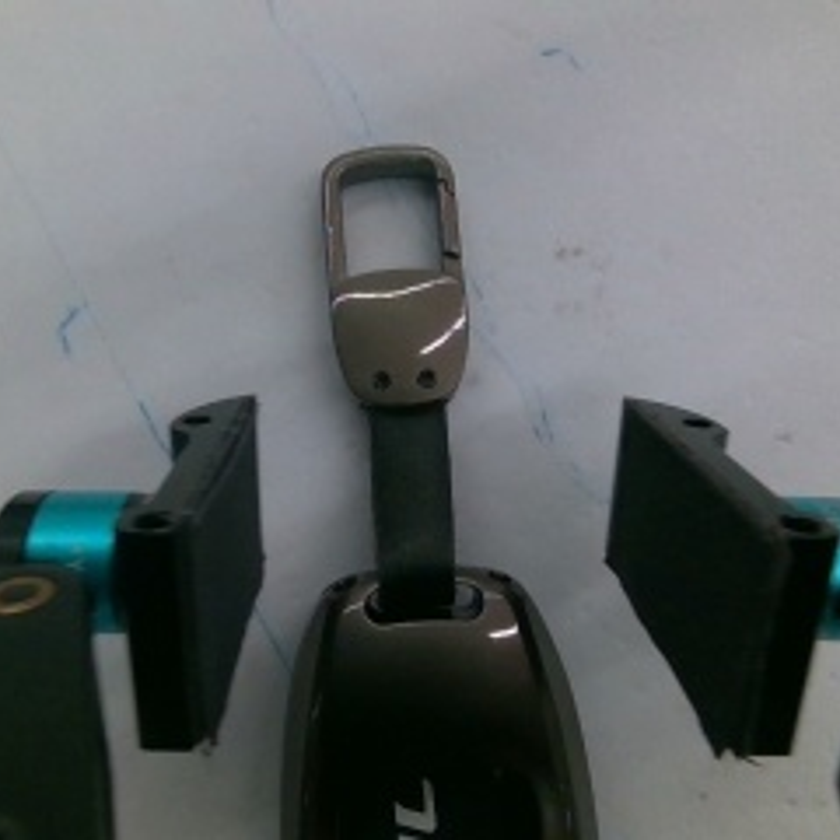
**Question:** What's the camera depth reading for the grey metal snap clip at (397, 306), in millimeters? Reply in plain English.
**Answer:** It's 113 millimeters away.

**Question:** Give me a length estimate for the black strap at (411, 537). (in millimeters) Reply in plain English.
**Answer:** Maybe 30 millimeters.

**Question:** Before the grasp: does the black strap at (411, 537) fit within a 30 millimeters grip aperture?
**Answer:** Yep

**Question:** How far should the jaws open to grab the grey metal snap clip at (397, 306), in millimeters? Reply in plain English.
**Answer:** Close to 20 millimeters.

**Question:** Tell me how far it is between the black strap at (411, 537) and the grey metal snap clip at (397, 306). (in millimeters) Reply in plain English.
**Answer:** About 34 millimeters.

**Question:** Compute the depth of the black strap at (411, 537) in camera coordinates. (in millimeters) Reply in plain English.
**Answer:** 106 millimeters from the camera.

